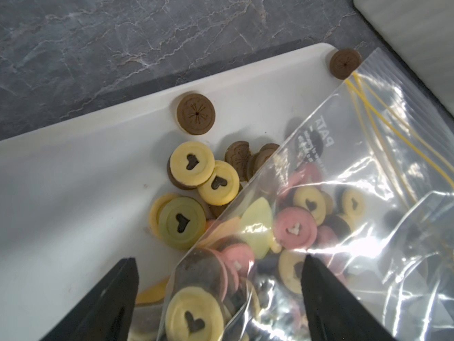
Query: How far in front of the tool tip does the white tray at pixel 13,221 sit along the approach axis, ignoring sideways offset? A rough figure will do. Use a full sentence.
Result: The forward offset of the white tray at pixel 13,221 from the gripper's fingertips along the gripper's pointing direction is 3cm.
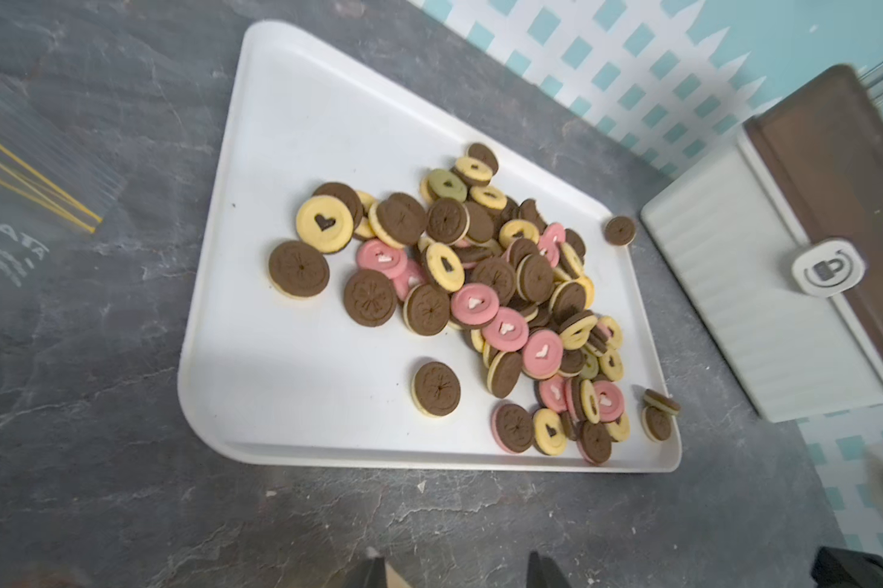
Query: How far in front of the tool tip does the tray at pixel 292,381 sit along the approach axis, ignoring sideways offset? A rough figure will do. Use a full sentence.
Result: The forward offset of the tray at pixel 292,381 from the gripper's fingertips along the gripper's pointing direction is 11cm.
